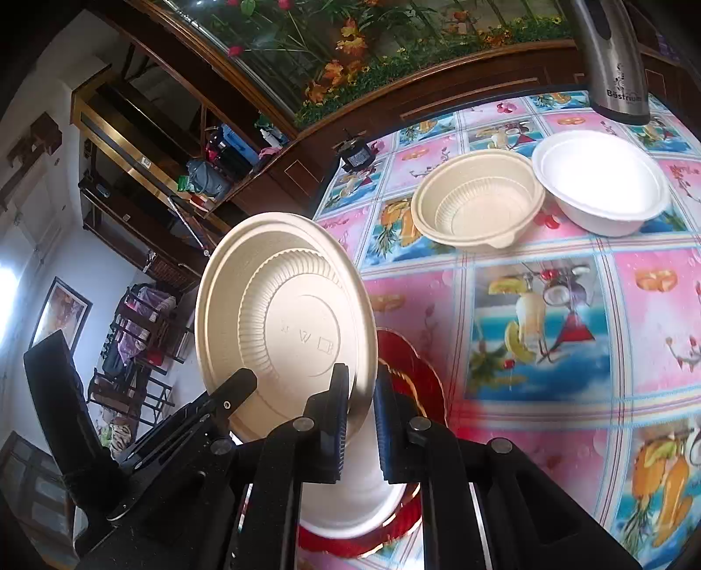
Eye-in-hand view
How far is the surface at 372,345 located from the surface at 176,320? 353.3 cm
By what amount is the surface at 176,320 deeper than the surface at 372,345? 270.5 cm
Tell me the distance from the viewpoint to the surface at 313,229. 12.8 cm
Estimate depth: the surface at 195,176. 139.4 cm
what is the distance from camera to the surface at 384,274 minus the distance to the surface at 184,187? -121.1 cm
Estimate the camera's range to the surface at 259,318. 19.0 cm
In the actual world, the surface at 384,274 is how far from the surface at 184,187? 193.5 cm
